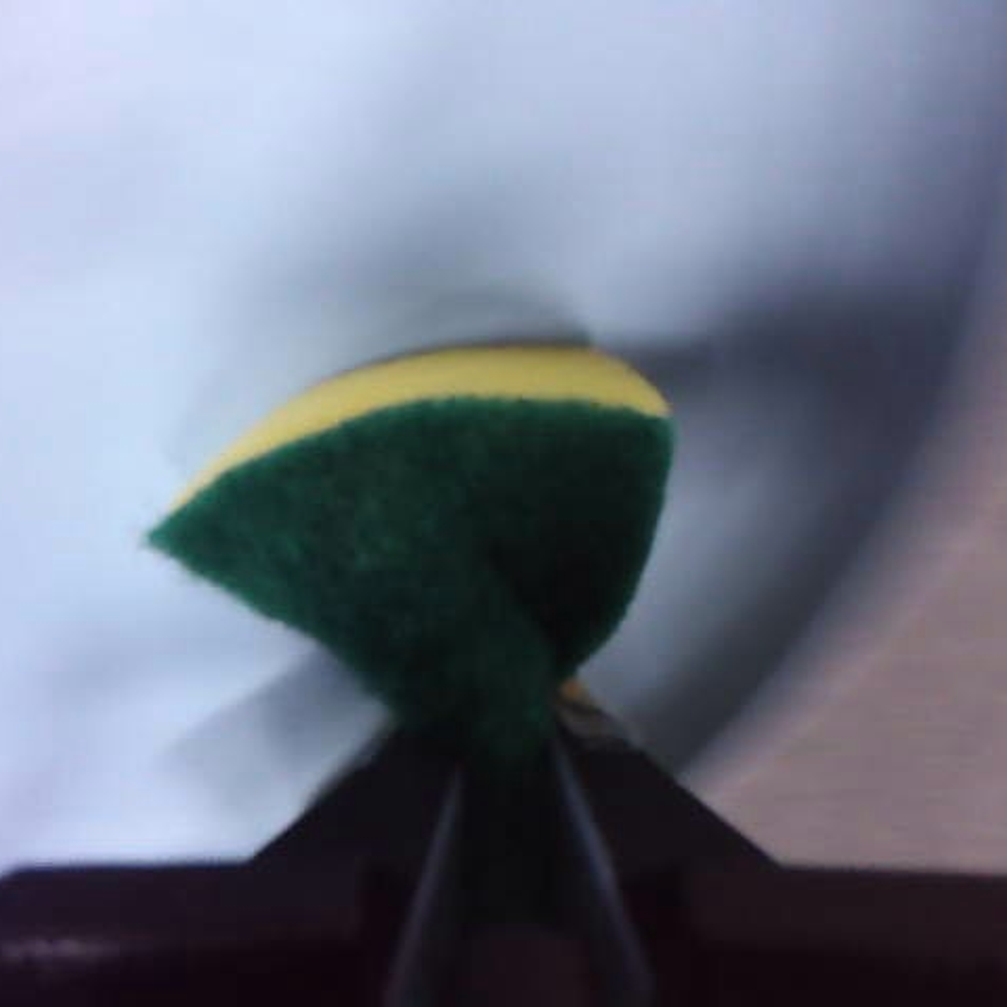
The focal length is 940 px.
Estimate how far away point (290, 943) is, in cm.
5.3
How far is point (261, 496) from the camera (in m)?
0.145
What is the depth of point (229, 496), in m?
0.147
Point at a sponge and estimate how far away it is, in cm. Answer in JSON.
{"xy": [443, 512], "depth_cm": 14.0}
